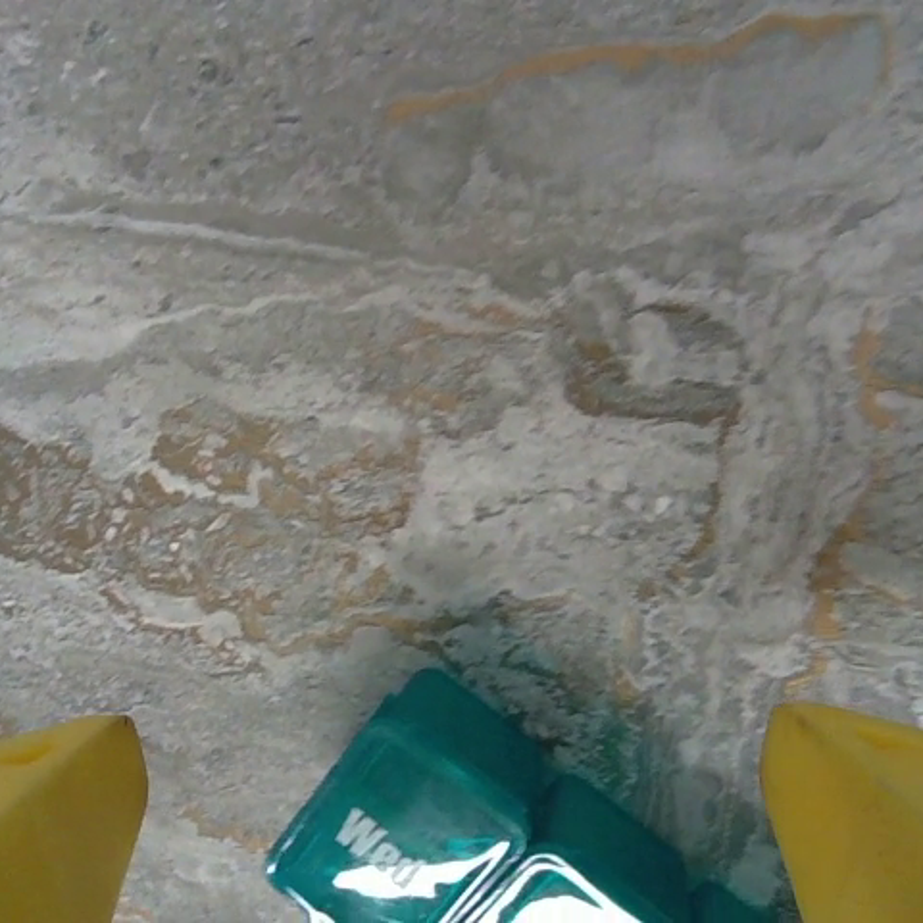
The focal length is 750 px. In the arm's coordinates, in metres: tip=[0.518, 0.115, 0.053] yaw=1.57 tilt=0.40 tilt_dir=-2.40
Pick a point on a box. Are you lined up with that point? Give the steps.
Box: pixel (462, 829)
Where the gripper would land: (507, 644)
Error right in the picture ≈ -0.002 m
Error up in the picture ≈ -0.020 m
Picture right, in the arm's axes = (cos(yaw), sin(yaw)) = (cos(1.57), sin(1.57)) = (0.001, 1.000)
Picture up, in the arm's axes = (-sin(yaw), cos(yaw)) = (-1.000, 0.001)
Move = error right × picture right + error up × picture up = -0.002 × (0.001, 1.000) + (-0.020) × (-1.000, 0.001) = (0.020, -0.002) m
Goal = tip + move = (0.518, 0.115) + (0.020, -0.002) = (0.538, 0.113) m
Distance to move = √(0.020² + (-0.002)²) = 0.02010 m
Lined up (within 0.02 m)? 0.02010 ≥ 0.02, so no
